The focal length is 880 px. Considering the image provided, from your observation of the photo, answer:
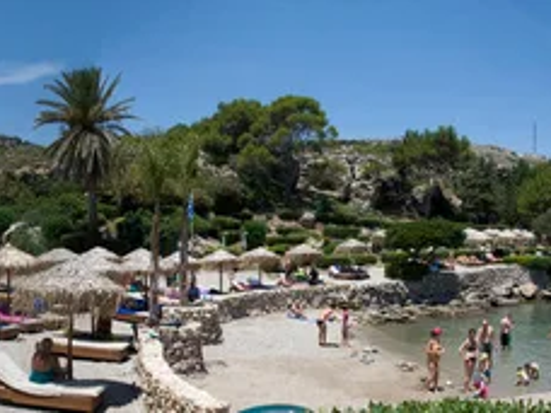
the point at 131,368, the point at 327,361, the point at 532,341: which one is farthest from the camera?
the point at 532,341

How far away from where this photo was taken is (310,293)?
3379cm

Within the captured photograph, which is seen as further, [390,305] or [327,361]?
[390,305]

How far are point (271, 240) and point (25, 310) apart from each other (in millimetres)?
38420

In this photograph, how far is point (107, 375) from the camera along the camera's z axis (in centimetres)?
1618

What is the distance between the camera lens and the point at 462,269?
142 ft

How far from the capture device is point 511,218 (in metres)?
74.3

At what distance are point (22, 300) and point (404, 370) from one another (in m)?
9.34

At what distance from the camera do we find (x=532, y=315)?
3568cm

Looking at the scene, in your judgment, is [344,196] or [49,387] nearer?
[49,387]

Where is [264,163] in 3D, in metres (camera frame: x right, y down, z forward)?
(-0.82, -3.38, 68.10)

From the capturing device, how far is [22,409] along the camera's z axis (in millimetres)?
13331

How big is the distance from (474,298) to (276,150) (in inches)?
1276

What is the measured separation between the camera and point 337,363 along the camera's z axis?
2142cm

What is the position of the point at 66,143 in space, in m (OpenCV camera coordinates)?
(-9.49, -2.86, 40.10)

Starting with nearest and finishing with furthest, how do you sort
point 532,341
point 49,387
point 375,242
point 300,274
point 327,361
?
point 49,387
point 327,361
point 532,341
point 300,274
point 375,242

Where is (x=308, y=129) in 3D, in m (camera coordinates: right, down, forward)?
(2.65, -6.22, 70.40)

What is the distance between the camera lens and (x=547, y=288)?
46.7m

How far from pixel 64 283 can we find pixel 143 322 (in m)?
7.90

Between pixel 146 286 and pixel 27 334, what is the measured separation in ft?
26.6

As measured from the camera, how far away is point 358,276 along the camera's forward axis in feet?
127

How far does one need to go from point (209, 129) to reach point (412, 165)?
1769 centimetres

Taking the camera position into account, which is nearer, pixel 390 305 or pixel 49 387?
pixel 49 387
